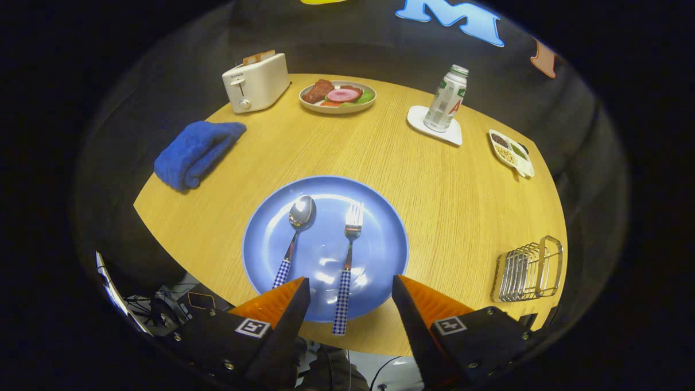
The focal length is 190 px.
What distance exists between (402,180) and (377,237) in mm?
124

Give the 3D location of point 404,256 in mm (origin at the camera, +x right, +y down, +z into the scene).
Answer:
(67, 82, 201)

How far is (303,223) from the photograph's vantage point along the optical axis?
9.13 inches

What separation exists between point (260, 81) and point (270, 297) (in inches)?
19.17

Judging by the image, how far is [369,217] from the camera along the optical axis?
252mm

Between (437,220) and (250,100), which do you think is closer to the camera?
(437,220)

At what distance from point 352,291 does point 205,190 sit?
33.0 centimetres

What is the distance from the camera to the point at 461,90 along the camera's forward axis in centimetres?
25.9

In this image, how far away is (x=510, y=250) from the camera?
23.2 centimetres

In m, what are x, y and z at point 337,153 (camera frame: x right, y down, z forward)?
(-0.019, -0.086, 0.330)

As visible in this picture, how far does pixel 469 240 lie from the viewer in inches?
9.78

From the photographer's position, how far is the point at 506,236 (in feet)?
0.819

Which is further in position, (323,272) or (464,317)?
(323,272)

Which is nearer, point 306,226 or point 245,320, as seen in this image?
point 245,320

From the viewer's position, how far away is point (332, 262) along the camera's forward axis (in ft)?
0.726

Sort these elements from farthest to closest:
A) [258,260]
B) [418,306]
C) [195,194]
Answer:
[195,194] → [258,260] → [418,306]

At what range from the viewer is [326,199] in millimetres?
260

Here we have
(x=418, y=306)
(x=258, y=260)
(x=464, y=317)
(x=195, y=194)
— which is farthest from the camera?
(x=195, y=194)

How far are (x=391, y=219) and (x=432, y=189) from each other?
4.51 inches

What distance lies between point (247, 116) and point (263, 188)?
29.5cm

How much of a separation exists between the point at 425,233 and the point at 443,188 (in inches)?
4.04

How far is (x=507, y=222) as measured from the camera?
0.262m

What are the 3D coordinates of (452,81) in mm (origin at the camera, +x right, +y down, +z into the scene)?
(195, -254, 251)
